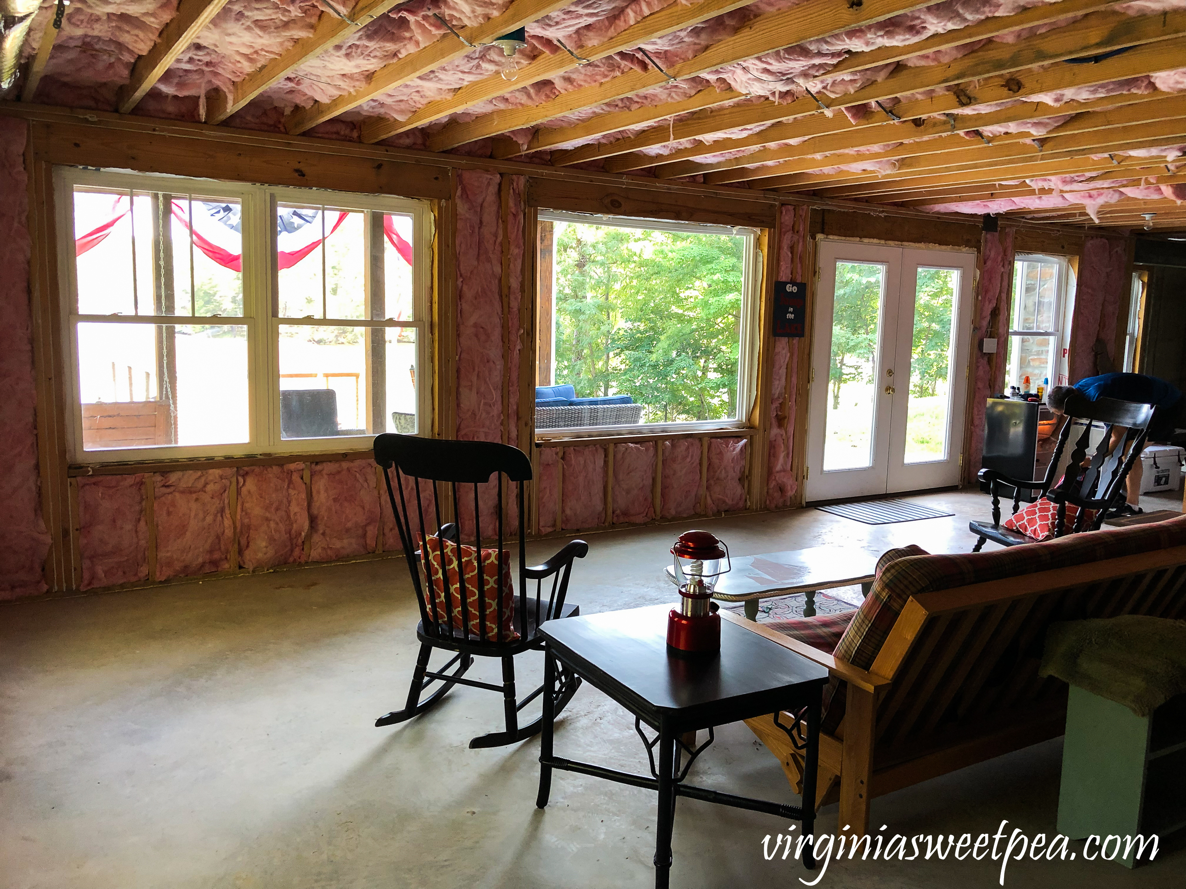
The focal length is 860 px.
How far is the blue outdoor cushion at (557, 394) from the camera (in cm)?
654.7
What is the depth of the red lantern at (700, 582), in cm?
219.3
